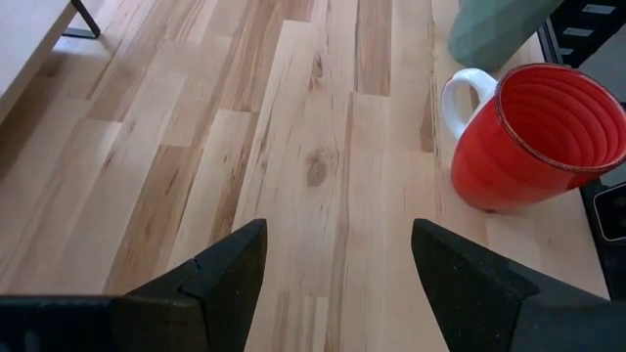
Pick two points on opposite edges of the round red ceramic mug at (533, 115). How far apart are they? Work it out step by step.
Actual size ≈ 9.7 cm
Edges: (530, 65), (540, 200)
Size in the image = √((540 − 530)² + (200 − 65)²) = 135 px
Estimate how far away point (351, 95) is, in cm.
33.9
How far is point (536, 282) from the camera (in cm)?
6.4
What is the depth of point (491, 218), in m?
0.28
